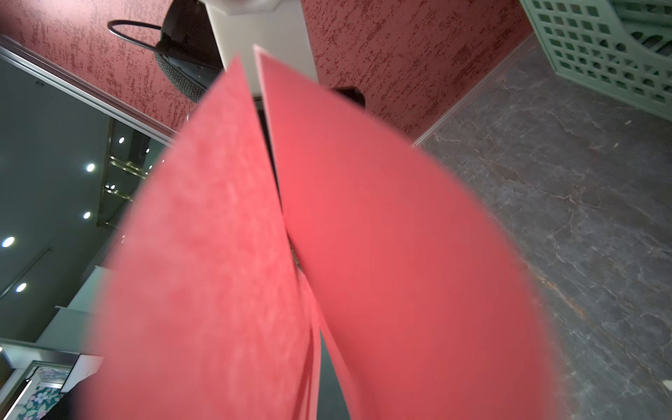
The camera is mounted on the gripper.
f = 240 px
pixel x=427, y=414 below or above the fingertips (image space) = Below.
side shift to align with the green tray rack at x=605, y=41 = 30.0 centimeters to the right.
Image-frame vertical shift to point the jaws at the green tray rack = Up.
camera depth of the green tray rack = 25.9 centimeters.
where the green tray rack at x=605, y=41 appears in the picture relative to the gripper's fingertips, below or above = Above.
